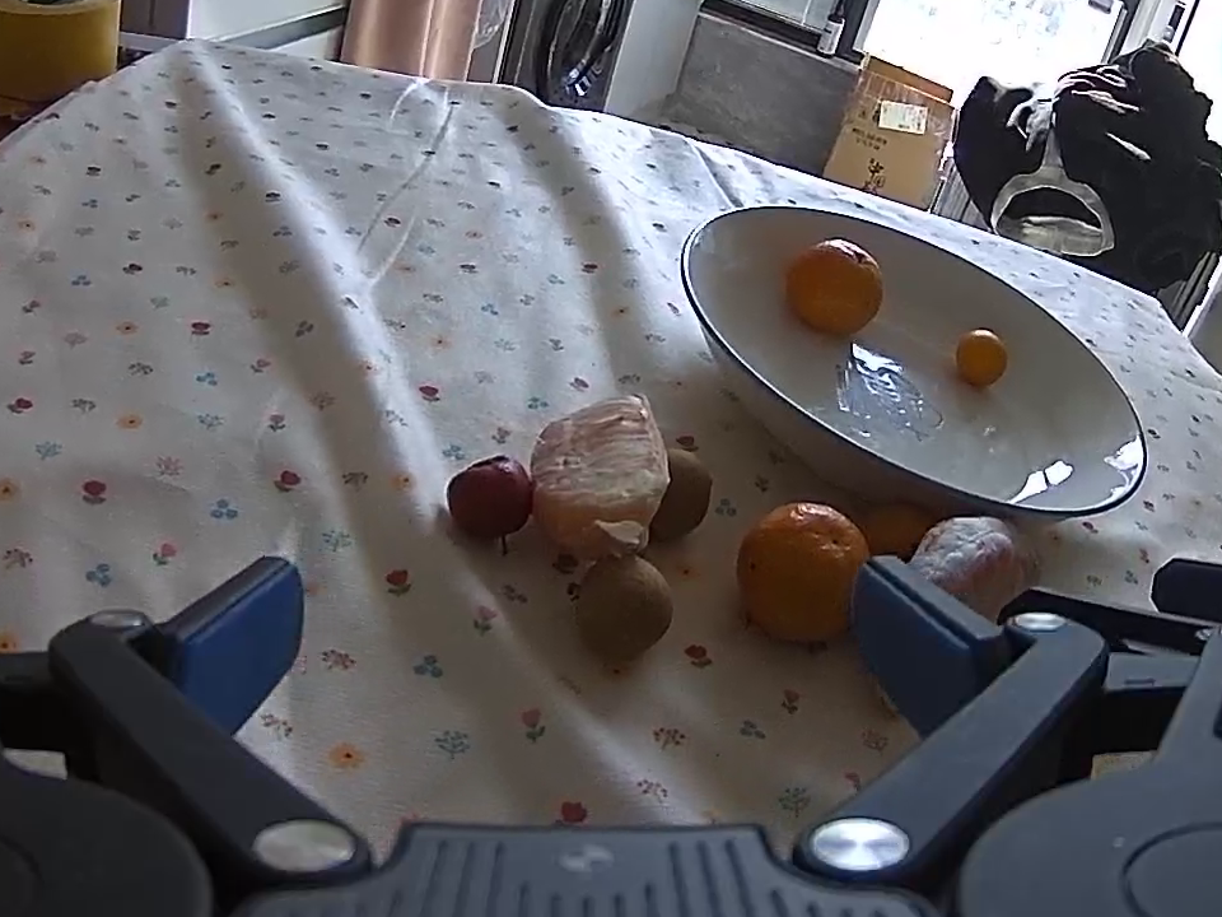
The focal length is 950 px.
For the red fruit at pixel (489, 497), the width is 1 inch.
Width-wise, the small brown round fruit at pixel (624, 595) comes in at 1 inch.
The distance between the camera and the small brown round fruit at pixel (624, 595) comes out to 9 inches.
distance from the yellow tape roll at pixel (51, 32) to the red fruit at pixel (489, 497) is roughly 14 inches
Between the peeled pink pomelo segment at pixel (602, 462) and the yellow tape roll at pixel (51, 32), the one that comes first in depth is the peeled pink pomelo segment.
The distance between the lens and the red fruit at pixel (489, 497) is 10 inches.
